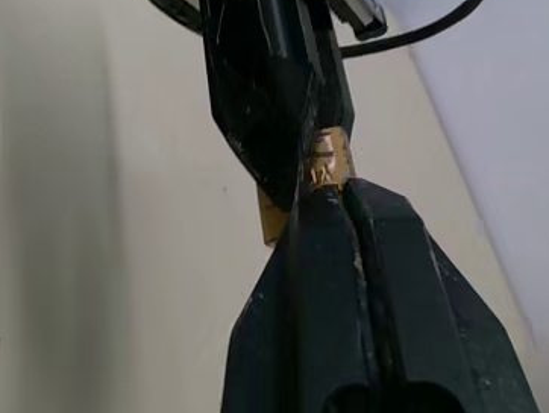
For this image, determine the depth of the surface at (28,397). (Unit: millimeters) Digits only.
225
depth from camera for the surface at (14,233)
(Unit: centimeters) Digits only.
24.8
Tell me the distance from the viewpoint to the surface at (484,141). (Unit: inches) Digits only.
30.2
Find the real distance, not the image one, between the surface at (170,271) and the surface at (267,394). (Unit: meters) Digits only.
0.244
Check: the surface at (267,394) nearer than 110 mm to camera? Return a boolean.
True
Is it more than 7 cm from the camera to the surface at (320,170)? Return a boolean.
True
